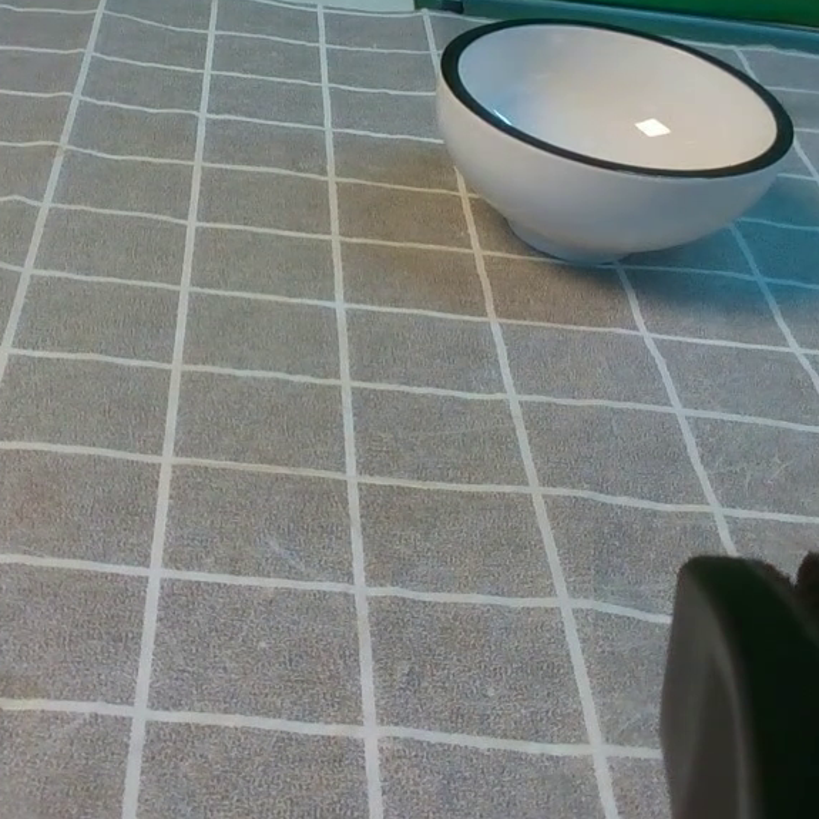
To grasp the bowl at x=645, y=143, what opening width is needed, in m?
0.103 m
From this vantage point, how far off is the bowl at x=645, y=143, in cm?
45.3 cm
